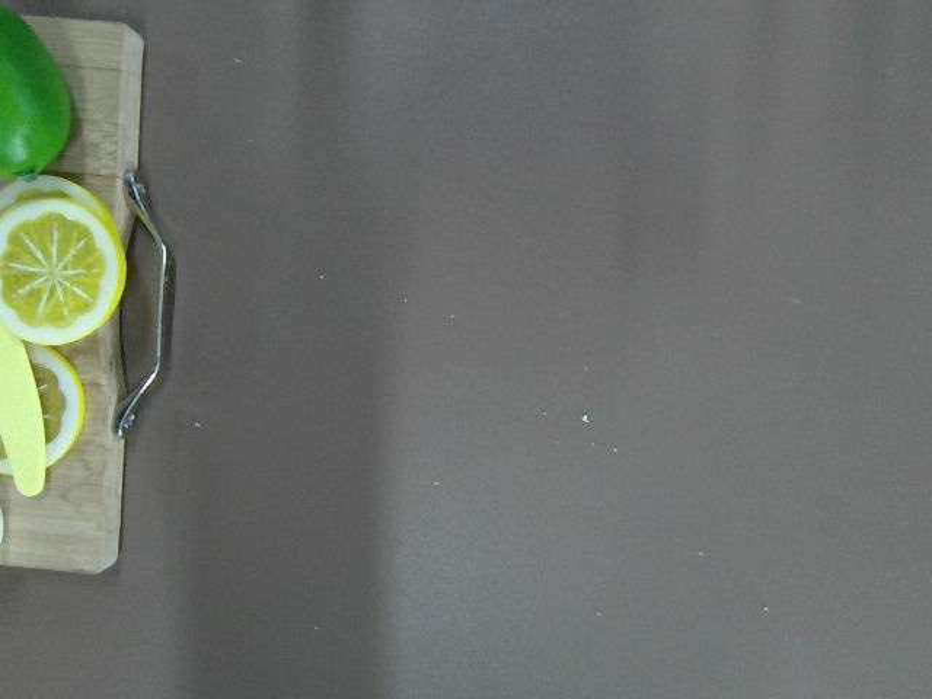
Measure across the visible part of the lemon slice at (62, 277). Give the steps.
Actual size ~ 5.9 cm
Opposite edges: (62, 198), (62, 342)
Apparent size = 342 - 198 = 144 px
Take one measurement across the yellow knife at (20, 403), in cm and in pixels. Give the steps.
Actual size ~ 6.8 cm
Opposite edges: (17, 337), (25, 494)
Apparent size = sqrt((25 - 17)**2 + (494 - 337)**2) = 157 px
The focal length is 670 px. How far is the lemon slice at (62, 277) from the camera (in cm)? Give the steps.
Depth = focal length * actual size / apparent size = 670 * 5.9 / 144 = 27.5 cm
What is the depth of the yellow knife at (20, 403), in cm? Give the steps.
Depth = focal length * actual size / apparent size = 670 * 6.8 / 157 = 29.0 cm
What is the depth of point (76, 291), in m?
0.273
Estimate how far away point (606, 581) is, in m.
0.313
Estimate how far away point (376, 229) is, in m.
0.303
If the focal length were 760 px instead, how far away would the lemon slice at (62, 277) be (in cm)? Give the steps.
Depth = focal length * actual size / apparent size = 760 * 5.9 / 144 = 31.1 cm
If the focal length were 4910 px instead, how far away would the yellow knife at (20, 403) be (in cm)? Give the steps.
Depth = focal length * actual size / apparent size = 4910 * 6.8 / 157 = 212.7 cm
